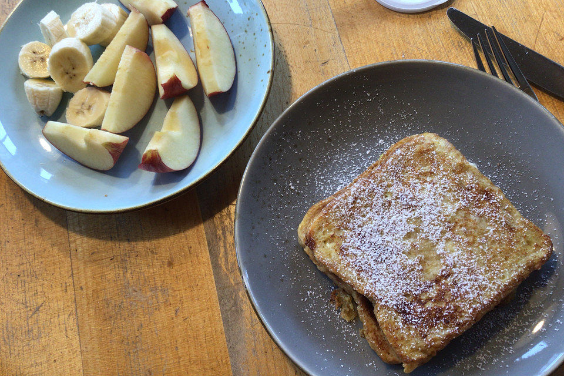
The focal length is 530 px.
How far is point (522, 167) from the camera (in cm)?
33.7
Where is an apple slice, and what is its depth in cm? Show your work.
Pixel: (130, 91)
Edge pixels: (117, 133), (143, 51)
Span in the image = sqrt((143 - 117)^2 + (133 - 51)^2) = 86 px
True span ≈ 6.1 cm
Distance from the camera = focal length * true span / span in the image = 530 * 6.1 / 86 = 37.6 cm
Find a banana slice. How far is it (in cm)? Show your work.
Pixel: (70, 63)
Edge pixels: (68, 91), (71, 37)
Span in the image = sqrt((71 - 68)^2 + (91 - 37)^2) = 54 px
True span ≈ 3.9 cm
Distance from the camera = focal length * true span / span in the image = 530 * 3.9 / 54 = 38.3 cm
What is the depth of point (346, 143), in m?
0.357
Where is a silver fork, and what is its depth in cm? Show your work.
Pixel: (500, 59)
Edge pixels: (477, 34), (537, 101)
Span in the image = sqrt((537 - 477)^2 + (101 - 34)^2) = 90 px
True span ≈ 6.2 cm
Distance from the camera = focal length * true span / span in the image = 530 * 6.2 / 90 = 36.5 cm
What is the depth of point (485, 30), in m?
0.369
